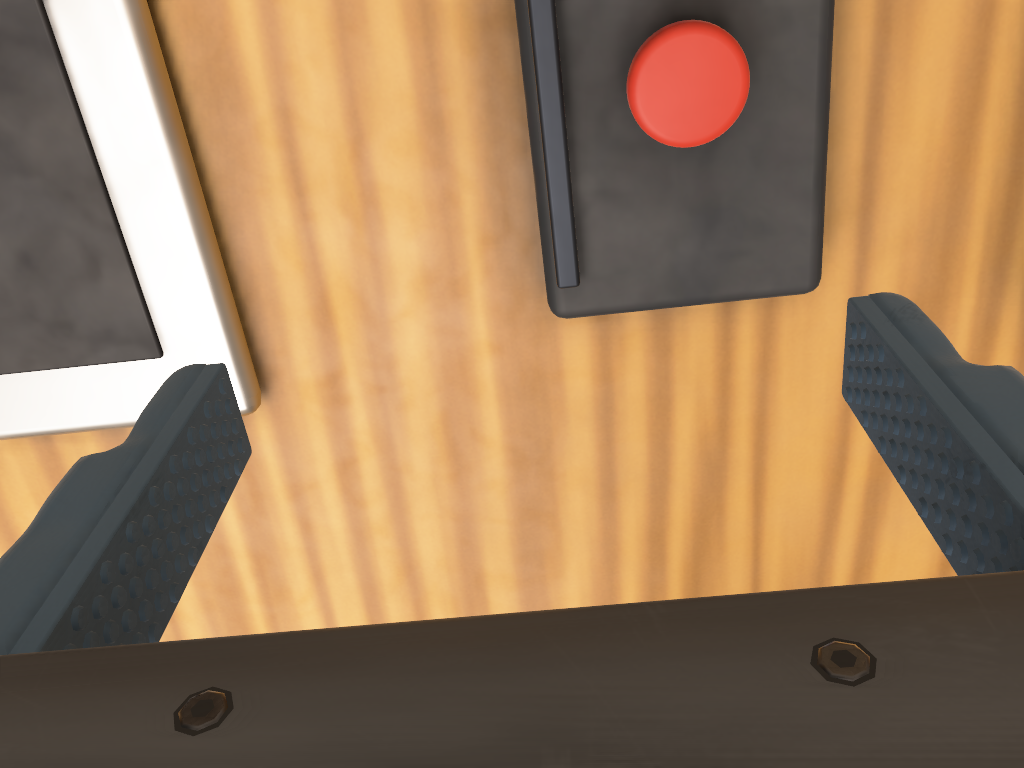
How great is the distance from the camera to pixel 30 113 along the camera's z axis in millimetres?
361

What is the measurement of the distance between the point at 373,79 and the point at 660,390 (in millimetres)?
198

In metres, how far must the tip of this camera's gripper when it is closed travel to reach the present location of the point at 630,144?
0.218

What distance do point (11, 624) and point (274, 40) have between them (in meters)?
0.316

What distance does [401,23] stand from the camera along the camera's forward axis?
363mm

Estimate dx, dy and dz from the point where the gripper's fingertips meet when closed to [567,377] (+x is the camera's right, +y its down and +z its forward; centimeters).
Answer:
(2.3, -0.2, 27.7)

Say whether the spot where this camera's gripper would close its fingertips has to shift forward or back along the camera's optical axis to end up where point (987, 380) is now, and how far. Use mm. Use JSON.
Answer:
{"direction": "back", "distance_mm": 40}

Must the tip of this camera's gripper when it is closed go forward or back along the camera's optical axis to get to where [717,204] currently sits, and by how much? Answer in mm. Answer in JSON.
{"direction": "forward", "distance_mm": 203}

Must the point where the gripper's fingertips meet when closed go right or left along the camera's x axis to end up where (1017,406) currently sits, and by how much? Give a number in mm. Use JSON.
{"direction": "right", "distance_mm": 63}

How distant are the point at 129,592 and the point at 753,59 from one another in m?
0.303

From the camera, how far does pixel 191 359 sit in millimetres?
418

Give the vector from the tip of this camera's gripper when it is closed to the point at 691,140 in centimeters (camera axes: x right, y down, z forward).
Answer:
(6.2, -8.9, 16.5)

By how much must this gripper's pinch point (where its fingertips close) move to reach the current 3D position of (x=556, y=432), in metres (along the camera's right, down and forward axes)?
(0.019, 0.026, 0.292)

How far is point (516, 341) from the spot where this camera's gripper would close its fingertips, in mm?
268

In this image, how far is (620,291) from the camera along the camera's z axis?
1.266 feet

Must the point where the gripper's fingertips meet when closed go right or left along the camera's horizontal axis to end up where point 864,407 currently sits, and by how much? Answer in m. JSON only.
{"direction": "right", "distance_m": 0.056}

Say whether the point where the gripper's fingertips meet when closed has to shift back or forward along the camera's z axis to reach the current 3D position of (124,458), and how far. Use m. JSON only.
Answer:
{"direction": "back", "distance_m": 0.030}

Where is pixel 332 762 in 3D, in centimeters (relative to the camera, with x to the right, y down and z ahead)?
(-1.3, 2.8, 6.6)

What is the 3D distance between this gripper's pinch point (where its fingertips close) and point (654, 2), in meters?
0.223

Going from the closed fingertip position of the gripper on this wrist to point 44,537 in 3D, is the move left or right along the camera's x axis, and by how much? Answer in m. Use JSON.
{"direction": "left", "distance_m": 0.066}
